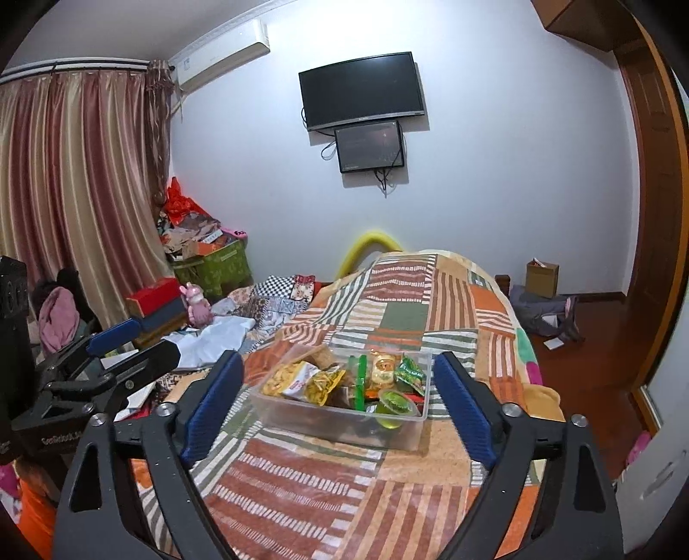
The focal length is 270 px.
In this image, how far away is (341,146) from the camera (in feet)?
4.764

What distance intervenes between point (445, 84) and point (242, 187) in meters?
1.593

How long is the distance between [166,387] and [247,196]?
4.962 ft

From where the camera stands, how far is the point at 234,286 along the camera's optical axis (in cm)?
148.3

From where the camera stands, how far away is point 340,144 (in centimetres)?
144.7

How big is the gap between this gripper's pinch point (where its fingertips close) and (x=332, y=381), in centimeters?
24.0

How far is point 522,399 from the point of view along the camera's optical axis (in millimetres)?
340

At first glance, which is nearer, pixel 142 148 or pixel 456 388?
pixel 456 388

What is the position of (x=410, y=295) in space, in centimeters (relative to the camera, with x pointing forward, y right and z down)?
(69.3, 19.6, 2.5)

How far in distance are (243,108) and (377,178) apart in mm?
1139

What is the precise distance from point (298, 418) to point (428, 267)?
594 mm

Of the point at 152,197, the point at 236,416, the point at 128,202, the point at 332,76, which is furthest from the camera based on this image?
the point at 152,197

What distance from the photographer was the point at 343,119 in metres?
1.378

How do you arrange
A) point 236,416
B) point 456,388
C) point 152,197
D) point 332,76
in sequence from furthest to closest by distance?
point 152,197, point 332,76, point 236,416, point 456,388

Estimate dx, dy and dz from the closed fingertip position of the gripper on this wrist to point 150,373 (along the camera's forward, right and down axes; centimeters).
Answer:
(-0.6, -11.1, 1.5)

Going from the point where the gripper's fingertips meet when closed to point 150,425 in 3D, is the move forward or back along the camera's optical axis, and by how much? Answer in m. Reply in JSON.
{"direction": "back", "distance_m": 0.068}

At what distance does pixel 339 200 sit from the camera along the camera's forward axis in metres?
1.678

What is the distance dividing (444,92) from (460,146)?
360 millimetres

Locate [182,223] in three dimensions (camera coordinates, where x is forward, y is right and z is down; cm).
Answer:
(188.9, -127.0, -51.5)

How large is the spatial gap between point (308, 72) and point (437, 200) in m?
1.168

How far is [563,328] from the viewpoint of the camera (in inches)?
43.99

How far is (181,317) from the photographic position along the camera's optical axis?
3.901 feet

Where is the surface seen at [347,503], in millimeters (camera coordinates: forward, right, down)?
(237, 13, 257)

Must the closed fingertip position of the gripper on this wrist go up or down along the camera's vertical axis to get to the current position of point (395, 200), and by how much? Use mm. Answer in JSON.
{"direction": "up", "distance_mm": 568}

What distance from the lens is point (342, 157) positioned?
4.849ft

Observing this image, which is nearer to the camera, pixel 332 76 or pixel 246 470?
pixel 246 470

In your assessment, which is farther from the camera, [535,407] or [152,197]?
[152,197]
